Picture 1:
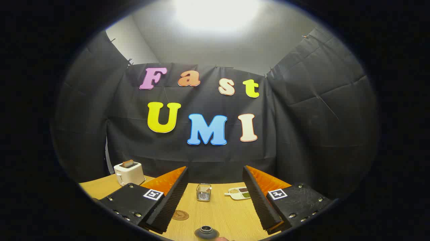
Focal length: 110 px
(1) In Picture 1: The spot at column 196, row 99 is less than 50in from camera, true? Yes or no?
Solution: yes
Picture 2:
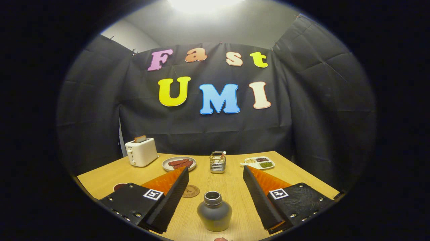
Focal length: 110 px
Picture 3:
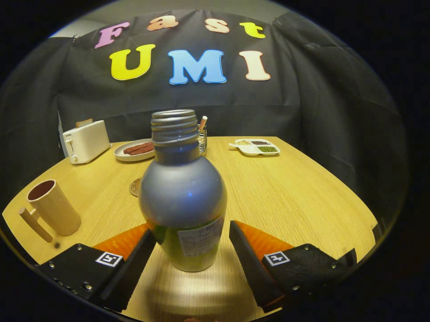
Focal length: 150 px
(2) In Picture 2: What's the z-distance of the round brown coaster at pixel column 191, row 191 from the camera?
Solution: 13.7in
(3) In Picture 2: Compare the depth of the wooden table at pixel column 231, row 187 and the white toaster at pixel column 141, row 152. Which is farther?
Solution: the white toaster
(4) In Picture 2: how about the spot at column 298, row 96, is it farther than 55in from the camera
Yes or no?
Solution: no
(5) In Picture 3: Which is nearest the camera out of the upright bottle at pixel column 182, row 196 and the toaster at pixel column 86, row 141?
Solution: the upright bottle
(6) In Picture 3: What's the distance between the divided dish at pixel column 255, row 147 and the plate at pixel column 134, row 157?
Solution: 16.7in
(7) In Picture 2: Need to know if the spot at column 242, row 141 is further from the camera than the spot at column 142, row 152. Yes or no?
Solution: yes
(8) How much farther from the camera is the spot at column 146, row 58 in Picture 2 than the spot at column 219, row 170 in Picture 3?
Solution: 21.7in
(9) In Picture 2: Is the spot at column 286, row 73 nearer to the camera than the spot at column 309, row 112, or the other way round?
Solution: the spot at column 309, row 112
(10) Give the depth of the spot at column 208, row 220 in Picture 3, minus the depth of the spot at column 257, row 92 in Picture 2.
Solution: -31.7in
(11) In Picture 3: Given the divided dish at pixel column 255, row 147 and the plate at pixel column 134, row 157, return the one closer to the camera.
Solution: the plate
